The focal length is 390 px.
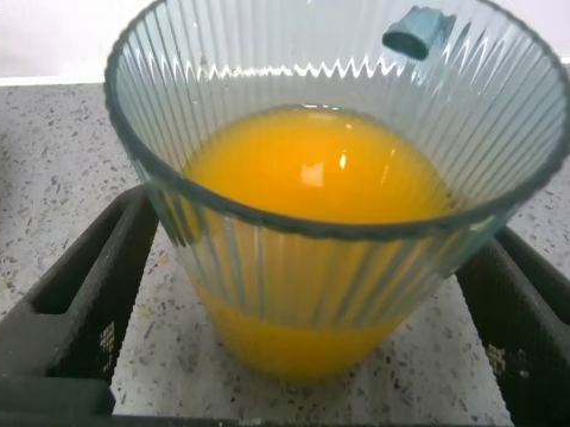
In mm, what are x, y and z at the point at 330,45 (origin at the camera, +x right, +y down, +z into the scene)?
(13, -49, 115)

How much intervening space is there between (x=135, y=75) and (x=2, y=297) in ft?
0.418

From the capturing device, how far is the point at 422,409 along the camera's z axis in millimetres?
135

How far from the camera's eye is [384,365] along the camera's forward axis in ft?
0.471

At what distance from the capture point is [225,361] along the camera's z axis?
141 millimetres

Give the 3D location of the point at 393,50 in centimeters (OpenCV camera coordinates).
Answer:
(3.1, -4.6, 11.1)

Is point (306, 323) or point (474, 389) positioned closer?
point (306, 323)

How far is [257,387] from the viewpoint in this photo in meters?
0.136

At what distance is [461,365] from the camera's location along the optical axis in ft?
0.476

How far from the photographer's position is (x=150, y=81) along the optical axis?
83mm

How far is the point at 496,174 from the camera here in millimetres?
85

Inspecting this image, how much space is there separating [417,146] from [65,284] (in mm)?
99

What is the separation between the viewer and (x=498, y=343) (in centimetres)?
9.3

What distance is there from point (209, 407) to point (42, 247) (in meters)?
0.103

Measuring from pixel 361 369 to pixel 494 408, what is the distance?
4.7 centimetres

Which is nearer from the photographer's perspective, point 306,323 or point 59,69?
point 306,323

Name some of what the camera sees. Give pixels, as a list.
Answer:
- cup (340,214)

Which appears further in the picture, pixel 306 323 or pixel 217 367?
pixel 217 367
